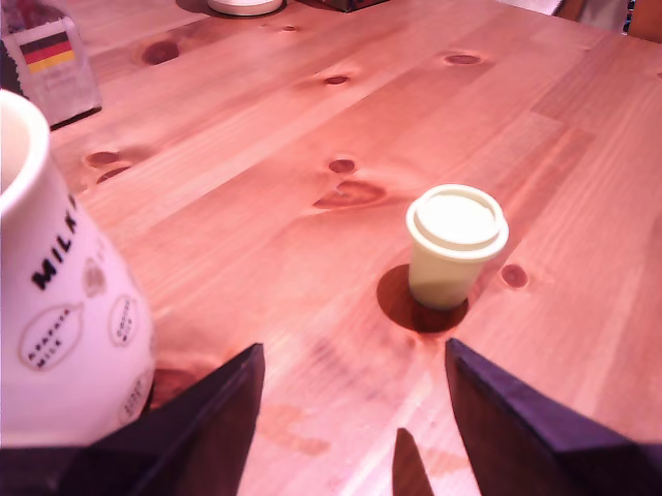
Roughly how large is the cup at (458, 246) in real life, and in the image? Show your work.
Real size ~ 4.7 cm
Opposite edges: (456, 184), (460, 302)
Size in pixels = sqrt((460 - 456)**2 + (302 - 184)**2) = 118 px
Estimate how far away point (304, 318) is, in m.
0.186
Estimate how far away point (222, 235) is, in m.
0.219
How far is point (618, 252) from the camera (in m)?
0.220
